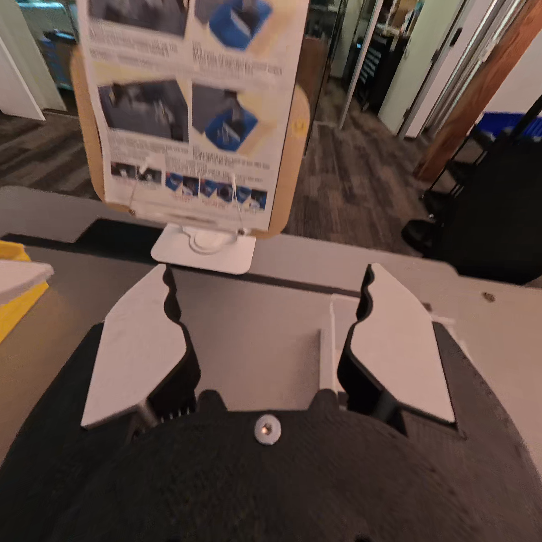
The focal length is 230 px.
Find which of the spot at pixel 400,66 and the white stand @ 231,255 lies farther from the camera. the spot at pixel 400,66
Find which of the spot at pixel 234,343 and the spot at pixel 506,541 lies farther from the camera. the spot at pixel 234,343
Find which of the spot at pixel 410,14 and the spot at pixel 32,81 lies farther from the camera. the spot at pixel 410,14
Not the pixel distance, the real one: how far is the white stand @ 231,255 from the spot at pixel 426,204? 2.41 metres
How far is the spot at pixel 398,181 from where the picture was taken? 2.54 metres
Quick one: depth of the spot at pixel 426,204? 2.23 metres
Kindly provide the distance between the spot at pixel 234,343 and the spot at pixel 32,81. 3.76 metres
